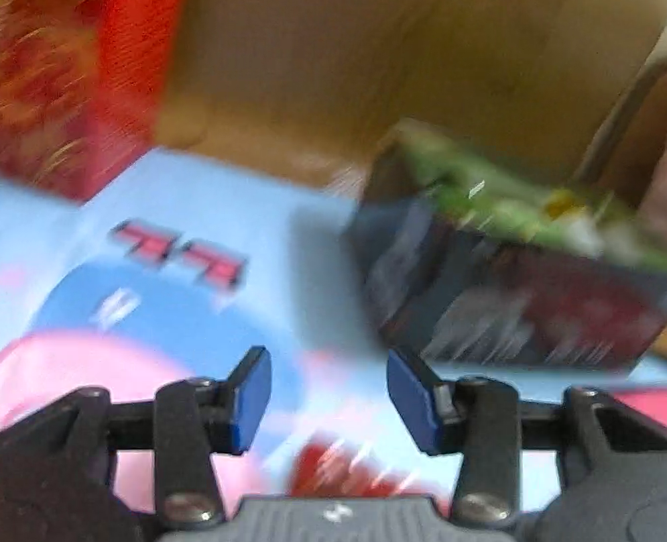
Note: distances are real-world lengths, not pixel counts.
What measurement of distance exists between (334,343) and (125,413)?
0.529ft

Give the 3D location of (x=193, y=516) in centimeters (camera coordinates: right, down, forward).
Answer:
(-1.9, 3.4, 6.1)

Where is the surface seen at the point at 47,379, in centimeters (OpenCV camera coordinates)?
(-11.6, 4.5, 17.6)

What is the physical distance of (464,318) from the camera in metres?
0.236

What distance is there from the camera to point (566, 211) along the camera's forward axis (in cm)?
35.8

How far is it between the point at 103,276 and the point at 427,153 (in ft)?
0.609

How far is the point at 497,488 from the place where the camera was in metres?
0.065

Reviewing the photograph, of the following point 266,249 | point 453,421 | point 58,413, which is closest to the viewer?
point 58,413

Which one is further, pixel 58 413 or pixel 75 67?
pixel 75 67

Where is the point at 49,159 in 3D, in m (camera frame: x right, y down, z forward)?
(-0.166, -0.063, 0.253)

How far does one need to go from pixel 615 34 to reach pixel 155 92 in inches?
13.62

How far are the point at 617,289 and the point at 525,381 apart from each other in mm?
73

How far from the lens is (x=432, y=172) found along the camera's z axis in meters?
0.246

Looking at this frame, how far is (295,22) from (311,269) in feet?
0.594

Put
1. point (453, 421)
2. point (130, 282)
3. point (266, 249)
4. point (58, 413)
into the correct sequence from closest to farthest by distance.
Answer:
point (58, 413) < point (453, 421) < point (130, 282) < point (266, 249)

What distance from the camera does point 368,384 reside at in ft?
0.764

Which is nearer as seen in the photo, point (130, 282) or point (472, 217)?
point (472, 217)

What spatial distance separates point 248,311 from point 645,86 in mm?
377

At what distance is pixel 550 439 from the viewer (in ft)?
0.306

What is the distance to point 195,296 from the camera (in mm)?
242

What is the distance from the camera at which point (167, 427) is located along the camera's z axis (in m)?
0.081

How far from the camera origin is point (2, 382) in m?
0.166

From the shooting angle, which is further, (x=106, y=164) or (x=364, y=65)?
(x=364, y=65)
